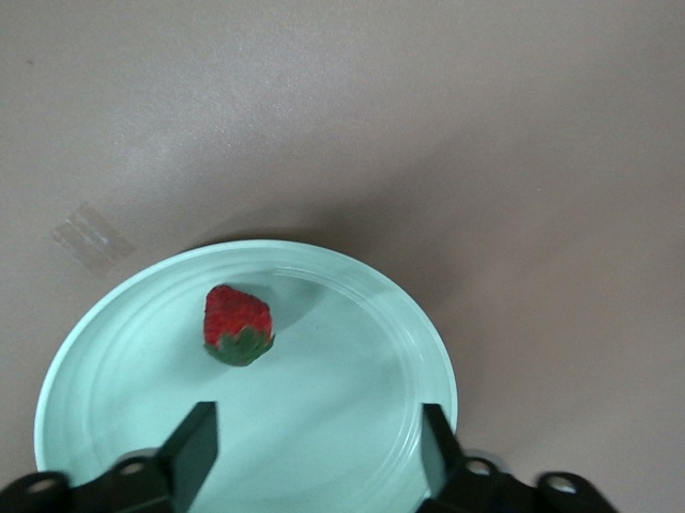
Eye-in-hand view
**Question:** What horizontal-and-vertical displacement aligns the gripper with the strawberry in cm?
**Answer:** Left: 3.6 cm, up: 3.3 cm.

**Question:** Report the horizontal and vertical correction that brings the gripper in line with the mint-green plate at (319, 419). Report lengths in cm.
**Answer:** Left: 0.4 cm, down: 3.0 cm.

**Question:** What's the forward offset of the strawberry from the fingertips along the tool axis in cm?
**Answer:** ~1.9 cm.

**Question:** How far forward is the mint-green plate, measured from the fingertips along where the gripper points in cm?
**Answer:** ~6.0 cm.

